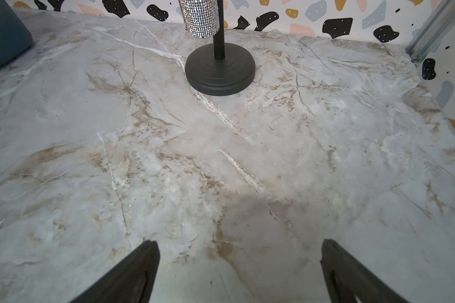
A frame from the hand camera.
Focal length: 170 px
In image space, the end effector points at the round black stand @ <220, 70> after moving up.
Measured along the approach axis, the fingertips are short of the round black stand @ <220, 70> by 8.4 inches.
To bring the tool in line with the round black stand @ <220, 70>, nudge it left.
